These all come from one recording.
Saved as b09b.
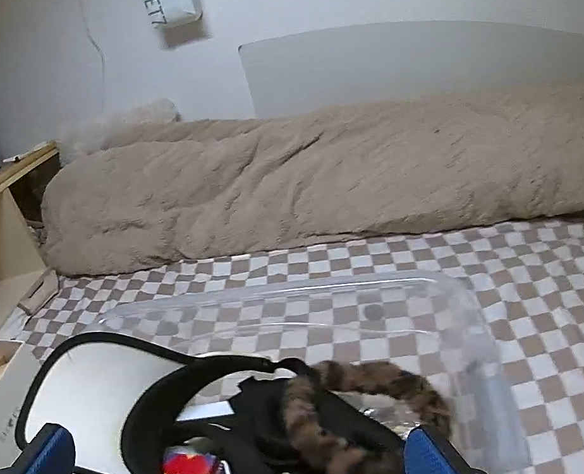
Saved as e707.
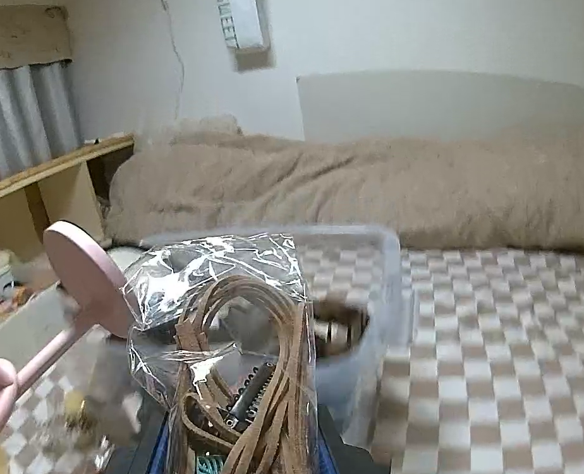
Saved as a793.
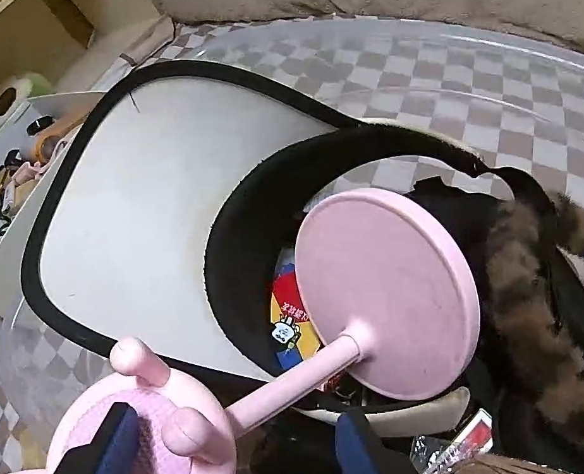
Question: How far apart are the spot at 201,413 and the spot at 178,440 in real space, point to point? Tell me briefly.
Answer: Straight line: 11mm.

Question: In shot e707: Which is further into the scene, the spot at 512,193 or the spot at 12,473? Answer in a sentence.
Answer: That's the spot at 512,193.

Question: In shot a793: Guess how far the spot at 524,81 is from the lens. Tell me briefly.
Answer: Roughly 422mm from the viewpoint.

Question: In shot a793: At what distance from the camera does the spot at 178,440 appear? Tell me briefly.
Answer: 90mm.

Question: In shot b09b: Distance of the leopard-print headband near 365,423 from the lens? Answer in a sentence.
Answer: It's 306mm away.

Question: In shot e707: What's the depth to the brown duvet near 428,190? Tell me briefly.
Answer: Close to 894mm.

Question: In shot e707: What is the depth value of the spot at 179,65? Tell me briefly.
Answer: Maybe 1227mm.

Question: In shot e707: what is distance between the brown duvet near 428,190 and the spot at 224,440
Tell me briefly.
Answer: 882mm

